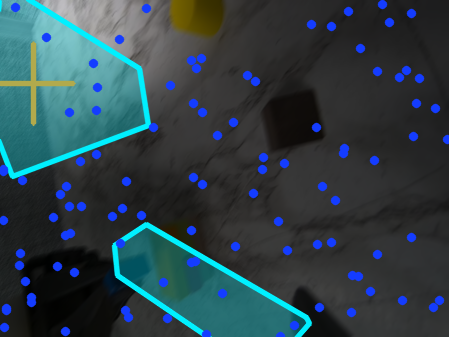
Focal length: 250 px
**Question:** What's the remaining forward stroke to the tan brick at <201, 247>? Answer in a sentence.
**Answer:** In the gripper's forward direction, the gap from the tips to the tan brick at <201, 247> measures 4.7 inches.

